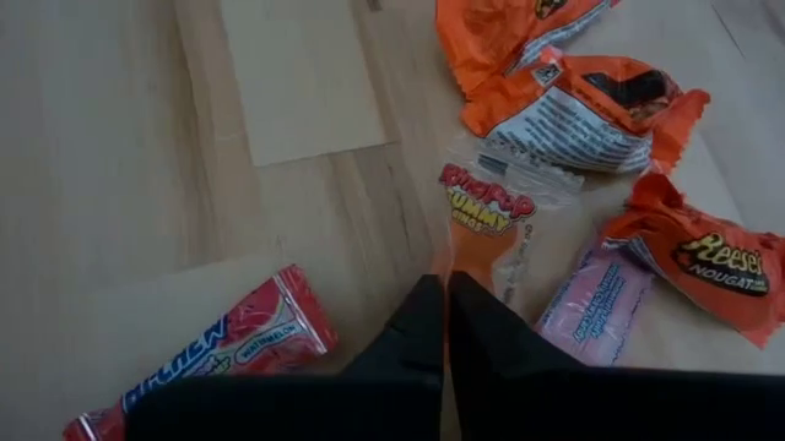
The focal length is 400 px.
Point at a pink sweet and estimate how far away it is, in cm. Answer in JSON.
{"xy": [589, 310], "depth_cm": 10.9}
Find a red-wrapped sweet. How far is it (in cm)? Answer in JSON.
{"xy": [201, 359], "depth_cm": 9.4}
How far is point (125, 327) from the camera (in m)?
0.101
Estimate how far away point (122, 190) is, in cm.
11.0
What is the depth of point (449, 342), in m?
0.089
